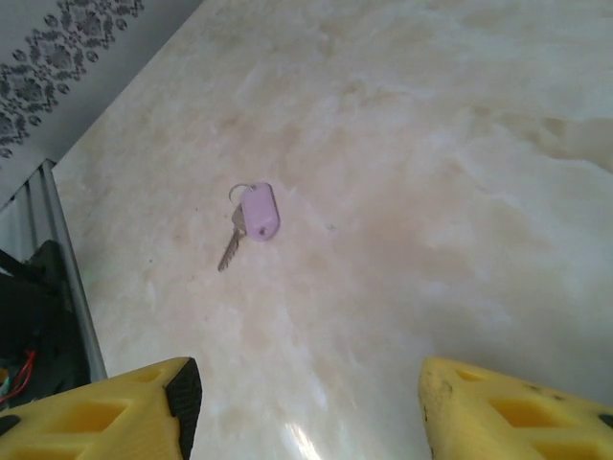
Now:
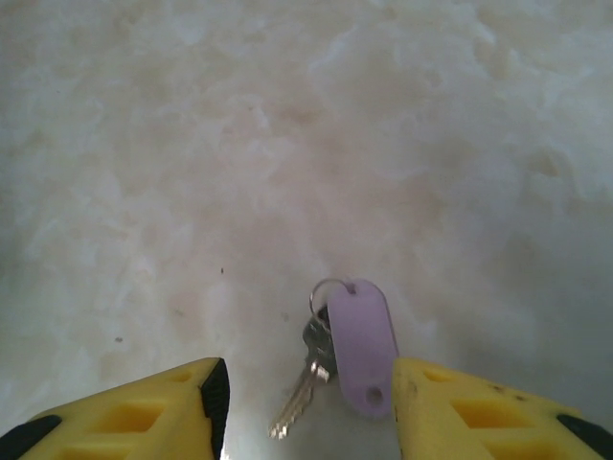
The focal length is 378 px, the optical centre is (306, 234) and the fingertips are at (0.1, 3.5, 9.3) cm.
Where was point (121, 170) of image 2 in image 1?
[148, 185]
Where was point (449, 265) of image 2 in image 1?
[303, 158]
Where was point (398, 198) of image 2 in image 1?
[278, 137]
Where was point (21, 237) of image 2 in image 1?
[104, 237]
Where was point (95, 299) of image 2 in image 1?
[139, 247]
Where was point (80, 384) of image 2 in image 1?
[135, 288]
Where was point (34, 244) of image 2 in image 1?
[111, 237]
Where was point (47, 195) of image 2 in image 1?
[115, 212]
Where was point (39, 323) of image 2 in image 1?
[115, 269]
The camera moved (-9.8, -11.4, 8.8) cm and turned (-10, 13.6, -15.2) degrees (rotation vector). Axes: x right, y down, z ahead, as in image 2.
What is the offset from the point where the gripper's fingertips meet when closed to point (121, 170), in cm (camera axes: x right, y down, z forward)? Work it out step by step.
In image 1: (148, 185)
Lens distortion: small
With the camera's turn undone = (148, 185) rotated by (10, -13.6, 15.2) degrees = (50, 42)
Disparity in y = 42 − 170 = -128 px
Pixels from centre = 42 − 234 = -192 px
Depth = (focal length × move down − pixels from centre × move ahead) / disparity = (378 × (-11.4) − (-192) × 8.8) / (-128) = (-4309.2 − (-1689.6)) / (-128) = -2619.6 / (-128) = 20.5 cm
Right of the camera ≈ -10.2 cm
Down from the camera ≈ -3.5 cm
Offset = (right, down, depth) − fingertips = (-10.2, -3.5, 20.5) − (0.1, 3.5, 9.3) = (-10.3, -7.0, 11.2) cm
Between the fingers? no
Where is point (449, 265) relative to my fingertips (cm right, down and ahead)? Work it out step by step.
In image 1: (303, 158)
Lens distortion: small
With the camera's turn undone = (303, 158) rotated by (10, -13.6, 15.2) degrees = (241, 73)
Disparity in x = 241 − 449 = -208 px
Pixels from centre = 241 − 306 = -65 px
Depth = (focal length × move right − pixels from centre × move ahead) / disparity = (378 × (-9.8) − (-65) × 8.8) / (-208) = (-3704.4 − (-572)) / (-208) = -3132.4 / (-208) = 15.1 cm
Right of the camera = (x − centre x) × depth / focal length = (449 − 306) × 15.1 / 378 = 5.7 cm
Down from the camera = (y − centre y) × depth / focal length = (265 − 234) × 15.1 / 378 = 1.2 cm
Offset = (right, down, depth) − fingertips = (5.7, 1.2, 15.1) − (0.1, 3.5, 9.3) = (5.6, -2.3, 5.8) cm
Between the fingers? no
